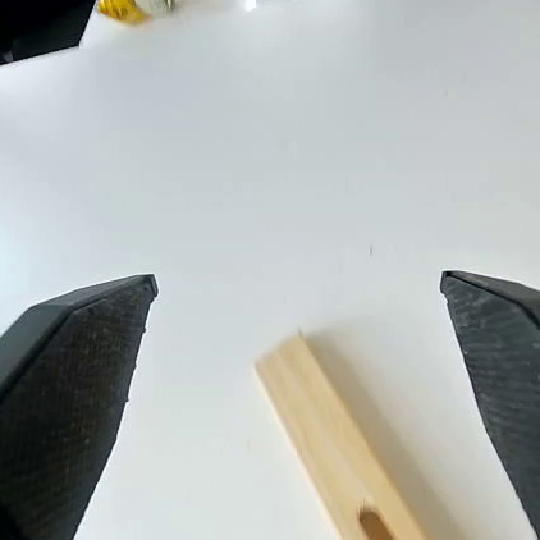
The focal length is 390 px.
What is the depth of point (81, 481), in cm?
6.8
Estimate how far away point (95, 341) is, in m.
0.073
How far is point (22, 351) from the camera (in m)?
0.060
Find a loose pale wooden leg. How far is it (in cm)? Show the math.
Position in the image: (330, 439)
Edge pixels: (306, 470), (364, 435)
Apparent size = sqrt((364 - 306)**2 + (470 - 435)**2) = 68 px
Physical size ~ 3.4 cm
Distance from the camera = focal length * physical size / apparent size = 390 * 3.4 / 68 = 19.5 cm
